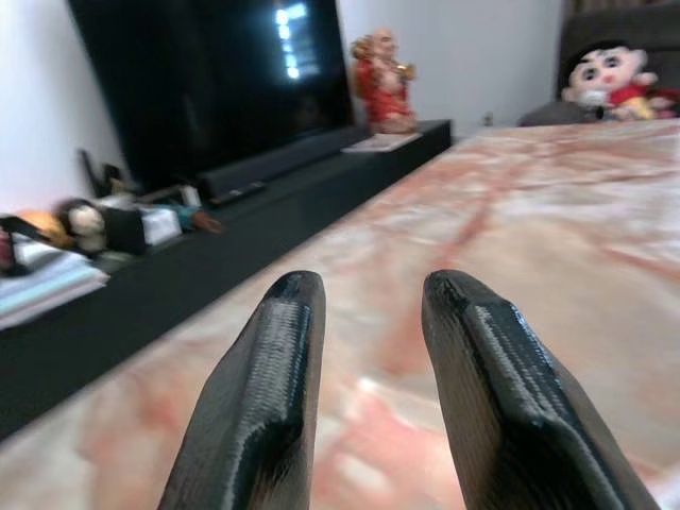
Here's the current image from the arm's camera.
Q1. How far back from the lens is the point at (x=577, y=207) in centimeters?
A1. roughly 41.2 centimeters

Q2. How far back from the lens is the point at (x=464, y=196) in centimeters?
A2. roughly 50.0 centimeters

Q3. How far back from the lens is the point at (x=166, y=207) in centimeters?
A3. roughly 105.5 centimeters

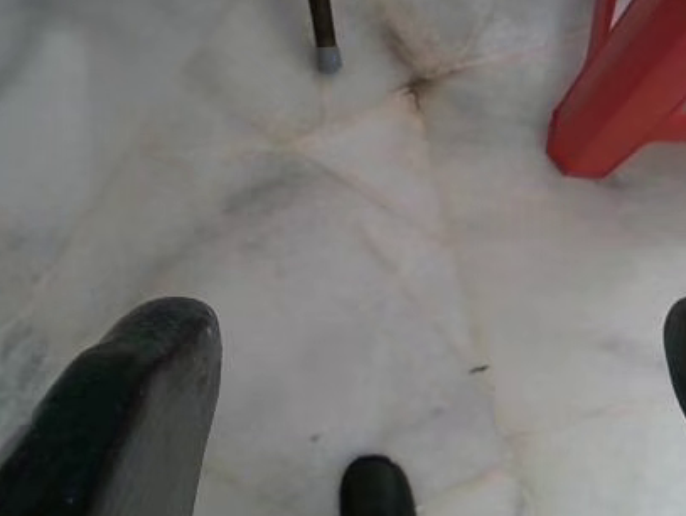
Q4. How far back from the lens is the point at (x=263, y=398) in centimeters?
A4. roughly 68.4 centimeters

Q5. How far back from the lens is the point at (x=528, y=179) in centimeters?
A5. roughly 69.4 centimeters

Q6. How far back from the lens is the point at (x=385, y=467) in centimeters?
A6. roughly 65.1 centimeters

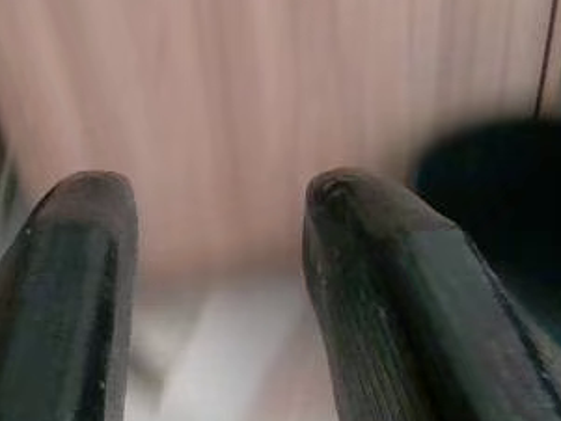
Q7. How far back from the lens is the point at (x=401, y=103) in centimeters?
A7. roughly 86.9 centimeters

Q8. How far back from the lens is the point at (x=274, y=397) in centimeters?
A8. roughly 92.2 centimeters

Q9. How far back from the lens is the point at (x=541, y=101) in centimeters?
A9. roughly 89.4 centimeters

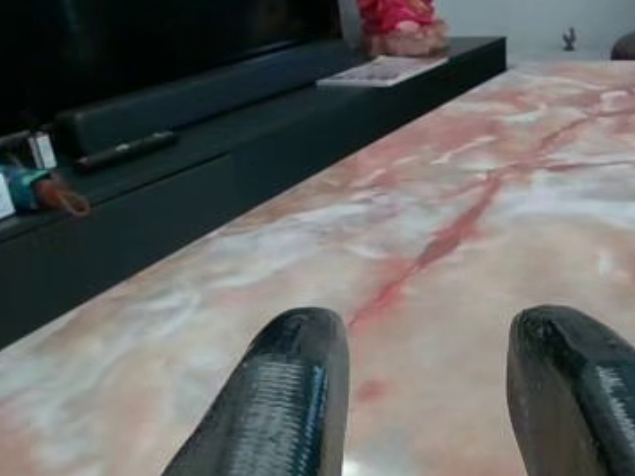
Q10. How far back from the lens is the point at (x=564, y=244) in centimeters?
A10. roughly 37.4 centimeters

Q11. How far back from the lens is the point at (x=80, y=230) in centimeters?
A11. roughly 109.9 centimeters

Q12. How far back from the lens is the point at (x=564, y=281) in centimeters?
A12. roughly 33.5 centimeters

